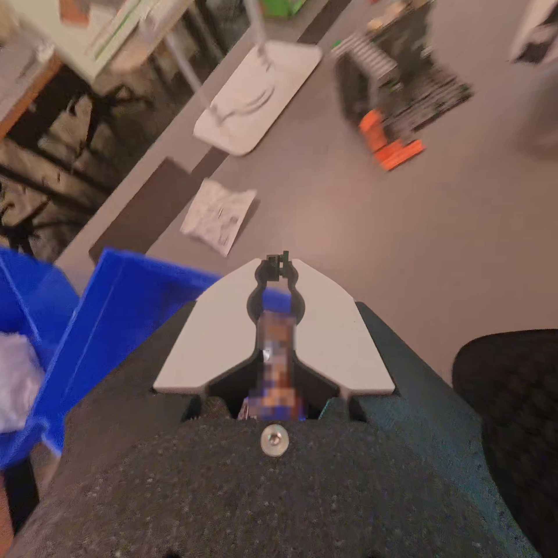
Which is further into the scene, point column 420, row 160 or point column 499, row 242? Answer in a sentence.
Of point column 420, row 160 and point column 499, row 242, the camera is farther from point column 420, row 160.
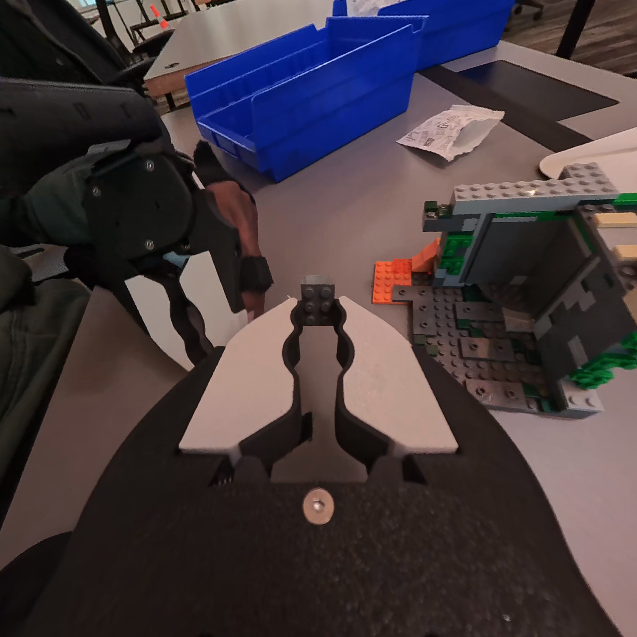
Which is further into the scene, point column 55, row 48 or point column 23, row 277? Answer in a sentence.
Of point column 55, row 48 and point column 23, row 277, the camera is farther from point column 55, row 48.
